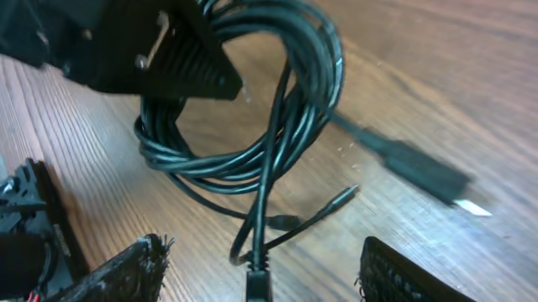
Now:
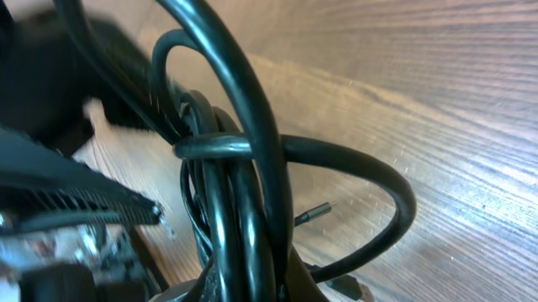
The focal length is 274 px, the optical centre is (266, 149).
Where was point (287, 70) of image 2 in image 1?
hidden
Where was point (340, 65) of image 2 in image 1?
[371, 40]
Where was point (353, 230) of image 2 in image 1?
[348, 231]
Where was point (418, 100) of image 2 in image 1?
[455, 104]
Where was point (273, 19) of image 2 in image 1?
out of view
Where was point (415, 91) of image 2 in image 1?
[454, 94]
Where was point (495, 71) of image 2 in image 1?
out of view
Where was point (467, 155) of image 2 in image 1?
[498, 178]
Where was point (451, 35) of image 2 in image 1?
[508, 44]
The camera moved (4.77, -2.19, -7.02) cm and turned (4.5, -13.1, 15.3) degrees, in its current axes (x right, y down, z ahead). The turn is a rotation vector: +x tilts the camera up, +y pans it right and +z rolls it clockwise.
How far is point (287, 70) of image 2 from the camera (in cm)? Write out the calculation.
In image 1: hidden, so can't triangulate
Estimated depth ≈ 37.7 cm
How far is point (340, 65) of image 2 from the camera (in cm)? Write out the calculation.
In image 1: (371, 40)
Lens distortion: small
Without the rotation = (371, 40) rotated by (-4.5, 13.1, -15.3) degrees = (411, 20)
Parallax in x = 411 − 340 = 71 px
Pixels from centre = 411 − 266 = 145 px
Depth = (focal length × move right − pixels from centre × move ahead) ÷ parallax = (274 × 4.77 − 145 × (-7.02)) ÷ 71 = (1306.98 − (-1017.9)) ÷ 71 = 2324.88 ÷ 71 = 32.7 cm
